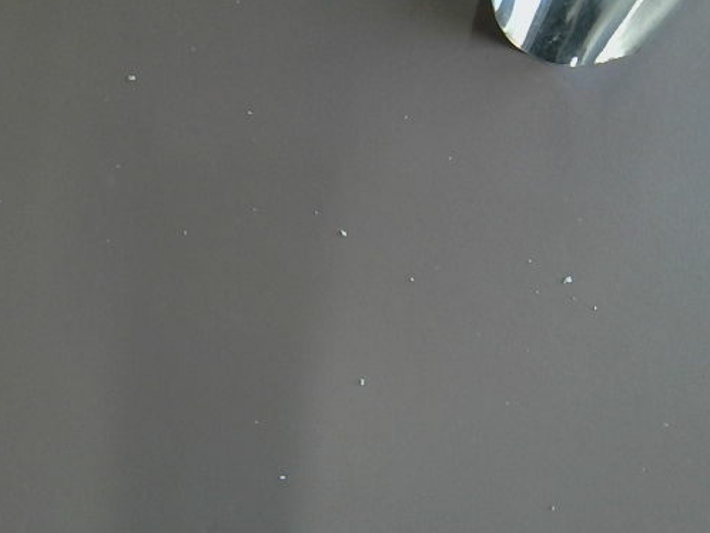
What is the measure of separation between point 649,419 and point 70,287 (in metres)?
0.28

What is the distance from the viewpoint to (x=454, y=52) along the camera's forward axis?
11.47 inches

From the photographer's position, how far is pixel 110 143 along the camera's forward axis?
0.988 feet

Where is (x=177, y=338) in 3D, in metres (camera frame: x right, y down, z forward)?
(-0.084, 0.034, 0.310)

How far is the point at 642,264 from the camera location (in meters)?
0.30

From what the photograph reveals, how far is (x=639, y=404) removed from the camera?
306mm

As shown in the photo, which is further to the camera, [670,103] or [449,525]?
[449,525]

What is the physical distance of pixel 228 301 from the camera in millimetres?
307

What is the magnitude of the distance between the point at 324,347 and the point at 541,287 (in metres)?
0.10

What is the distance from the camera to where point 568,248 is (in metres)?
0.30

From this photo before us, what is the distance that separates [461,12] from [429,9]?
0.01 meters

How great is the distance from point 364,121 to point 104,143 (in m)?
0.12

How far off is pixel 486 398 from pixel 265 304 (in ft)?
0.37

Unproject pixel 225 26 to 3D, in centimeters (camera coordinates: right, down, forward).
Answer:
(-5.8, -10.8, 29.3)

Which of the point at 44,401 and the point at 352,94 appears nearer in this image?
the point at 352,94

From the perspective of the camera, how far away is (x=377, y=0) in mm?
290

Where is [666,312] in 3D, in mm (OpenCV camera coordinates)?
(141, 21, 301)

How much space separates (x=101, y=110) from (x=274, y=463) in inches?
7.22

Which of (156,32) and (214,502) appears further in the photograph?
(214,502)

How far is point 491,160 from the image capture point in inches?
11.66

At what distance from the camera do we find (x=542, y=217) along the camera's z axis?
0.978 feet
